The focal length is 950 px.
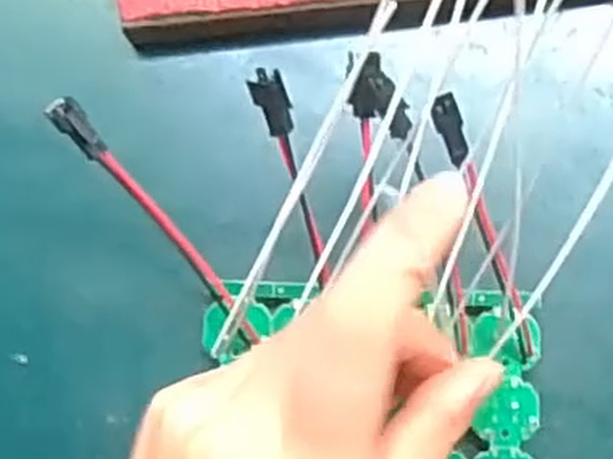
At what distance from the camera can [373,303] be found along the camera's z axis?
0.676ft

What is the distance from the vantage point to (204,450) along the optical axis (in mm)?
220

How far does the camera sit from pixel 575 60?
0.326 meters

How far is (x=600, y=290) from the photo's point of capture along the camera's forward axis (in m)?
0.314

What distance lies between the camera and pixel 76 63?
335 mm

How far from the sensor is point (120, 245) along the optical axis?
0.318m

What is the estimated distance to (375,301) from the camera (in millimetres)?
206

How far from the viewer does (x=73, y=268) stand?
319mm

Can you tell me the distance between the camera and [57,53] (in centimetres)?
33.6
